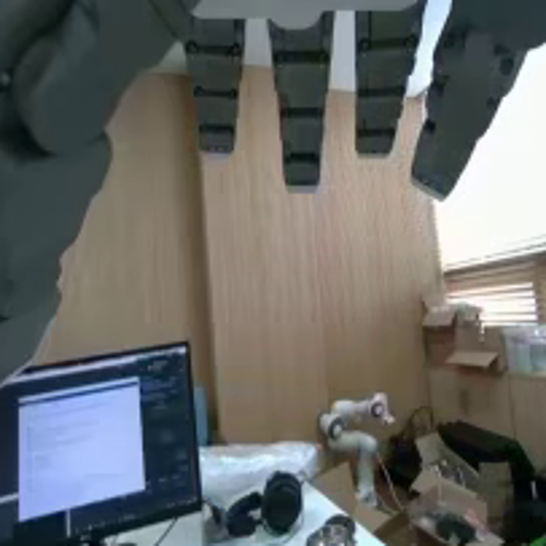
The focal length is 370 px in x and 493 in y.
Tell me the distance from the camera to the surface at x=25, y=434. I need it in meters. Just the number.
Answer:
0.86
Find the depth of the surface at x=410, y=324. I need it in meters. Just the number.
Answer:
3.25
Checking: how far is the surface at x=324, y=410 from my camera right now in meters? Just the number.
Answer:
2.78
